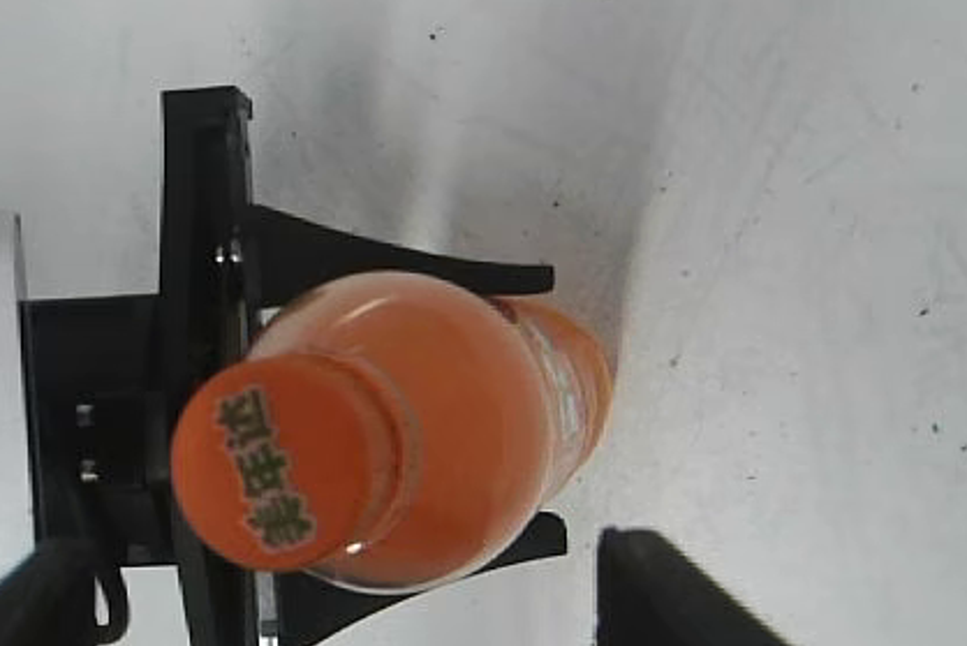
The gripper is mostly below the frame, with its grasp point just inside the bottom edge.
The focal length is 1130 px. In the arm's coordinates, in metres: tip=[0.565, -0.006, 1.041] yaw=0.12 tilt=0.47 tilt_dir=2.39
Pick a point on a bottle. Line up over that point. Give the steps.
Bottle: at (387, 438)
Going straight down, the gripper lands at: (453, 528)
Error right in the picture ≈ -0.005 m
Error up in the picture ≈ 0.017 m
Picture right, in the arm's axes = (cos(yaw), sin(yaw)) = (cos(0.12), sin(0.12)) = (0.993, 0.120)
Picture up, in the arm's axes = (-sin(yaw), cos(yaw)) = (-0.120, 0.993)
Move = error right × picture right + error up × picture up = -0.005 × (0.993, 0.120) + 0.017 × (-0.120, 0.993) = (-0.007, 0.016) m
Goal = tip + move = (0.565, -0.006) + (-0.007, 0.016) = (0.558, 0.010) m
Distance to move = √((-0.007)² + 0.016²) = 0.017 m
Lined up before the move (within 0.02 m)? 0.017 < 0.02, so yes
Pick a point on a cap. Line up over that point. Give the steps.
Cap: at (285, 461)
Going straight down, the gripper lands at: (453, 528)
Error right in the picture ≈ -0.015 m
Error up in the picture ≈ 0.014 m
Picture right, in the arm's axes = (cos(yaw), sin(yaw)) = (cos(0.12), sin(0.12)) = (0.993, 0.120)
Picture up, in the arm's axes = (-sin(yaw), cos(yaw)) = (-0.120, 0.993)
Move = error right × picture right + error up × picture up = -0.015 × (0.993, 0.120) + 0.014 × (-0.120, 0.993) = (-0.017, 0.012) m
Goal = tip + move = (0.565, -0.006) + (-0.017, 0.012) = (0.548, 0.006) m
Distance to move = √((-0.017)² + 0.012²) = 0.021 m
Lined up before the move (within 0.02 m)? 0.021 ≥ 0.02, so no
